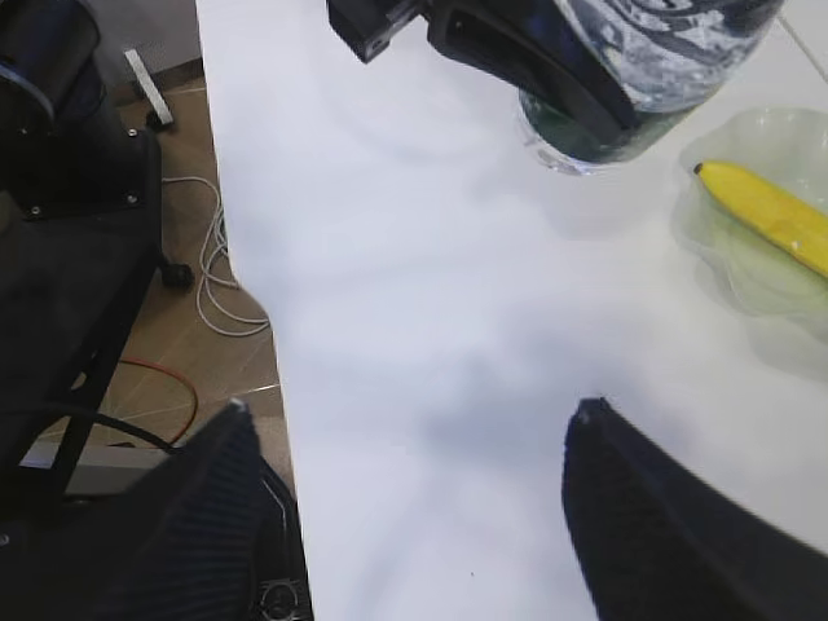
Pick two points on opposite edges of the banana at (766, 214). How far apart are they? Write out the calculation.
True size ≈ 4.0 cm
Edge pixels: (755, 232), (783, 190)
Size in the image = sqrt((783 - 755)^2 + (232 - 190)^2) = 50 px
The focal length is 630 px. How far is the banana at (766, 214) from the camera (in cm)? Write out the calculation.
Depth = focal length * true size / size in the image = 630 * 4.0 / 50 = 50.4 cm
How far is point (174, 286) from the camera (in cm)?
138.3
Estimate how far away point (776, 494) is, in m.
0.445
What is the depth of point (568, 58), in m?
0.243
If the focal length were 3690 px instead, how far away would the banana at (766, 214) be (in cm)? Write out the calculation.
Depth = focal length * true size / size in the image = 3690 * 4.0 / 50 = 295.2 cm
